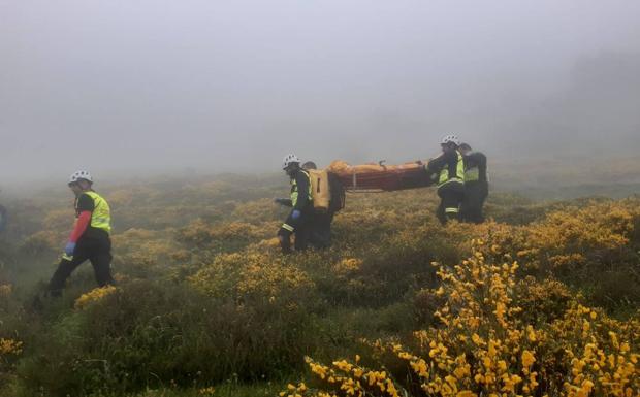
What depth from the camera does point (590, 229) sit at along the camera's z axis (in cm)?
816

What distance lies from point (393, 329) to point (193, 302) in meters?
2.90

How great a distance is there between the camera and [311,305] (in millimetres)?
7293

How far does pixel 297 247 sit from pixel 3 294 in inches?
255

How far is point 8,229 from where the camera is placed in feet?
61.1

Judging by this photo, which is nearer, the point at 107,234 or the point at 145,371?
the point at 145,371

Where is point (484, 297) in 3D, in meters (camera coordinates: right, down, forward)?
(1.22, 0.73, 3.49)

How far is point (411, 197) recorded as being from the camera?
17.8 m

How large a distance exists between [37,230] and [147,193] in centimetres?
996

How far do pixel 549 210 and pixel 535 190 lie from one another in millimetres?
14414

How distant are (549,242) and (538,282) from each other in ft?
6.00

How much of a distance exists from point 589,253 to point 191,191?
81.9 feet

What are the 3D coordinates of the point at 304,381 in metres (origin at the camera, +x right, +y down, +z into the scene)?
(-0.15, 1.74, 4.49)

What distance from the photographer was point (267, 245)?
11.9m

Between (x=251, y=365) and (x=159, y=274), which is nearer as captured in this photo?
(x=251, y=365)

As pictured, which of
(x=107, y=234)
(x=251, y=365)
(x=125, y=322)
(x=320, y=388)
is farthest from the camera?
(x=107, y=234)

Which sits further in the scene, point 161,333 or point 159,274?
point 159,274

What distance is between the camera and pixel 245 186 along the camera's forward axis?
3170 centimetres

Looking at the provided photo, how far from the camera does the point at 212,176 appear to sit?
40.3m

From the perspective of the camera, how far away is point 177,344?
5660mm

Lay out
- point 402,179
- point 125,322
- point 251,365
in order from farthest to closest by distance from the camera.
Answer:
point 402,179, point 125,322, point 251,365

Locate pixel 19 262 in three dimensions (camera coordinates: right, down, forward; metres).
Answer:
(-9.01, 1.92, 14.09)

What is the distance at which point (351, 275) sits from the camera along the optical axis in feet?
28.9
